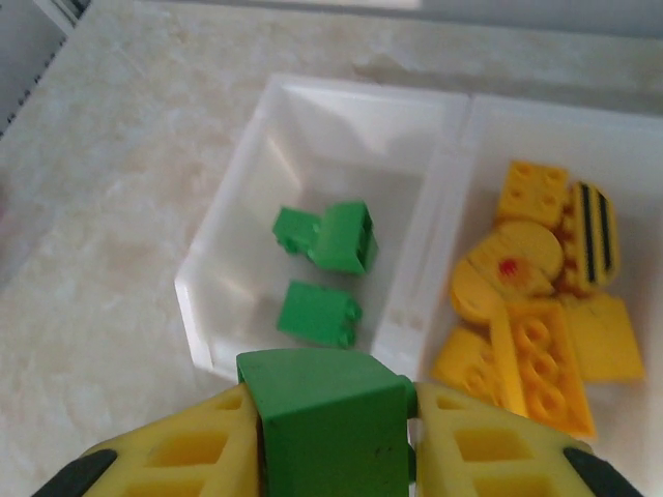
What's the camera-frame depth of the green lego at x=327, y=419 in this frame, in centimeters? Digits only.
7.4

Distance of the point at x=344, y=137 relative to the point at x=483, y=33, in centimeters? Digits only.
15.7

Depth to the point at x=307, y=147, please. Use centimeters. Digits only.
29.1

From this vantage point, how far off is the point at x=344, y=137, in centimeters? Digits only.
27.2

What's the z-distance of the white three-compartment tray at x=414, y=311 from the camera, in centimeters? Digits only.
18.1

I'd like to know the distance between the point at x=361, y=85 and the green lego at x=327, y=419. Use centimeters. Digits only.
20.3

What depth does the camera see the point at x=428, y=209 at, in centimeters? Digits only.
19.7

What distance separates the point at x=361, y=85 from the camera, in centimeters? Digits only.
23.2

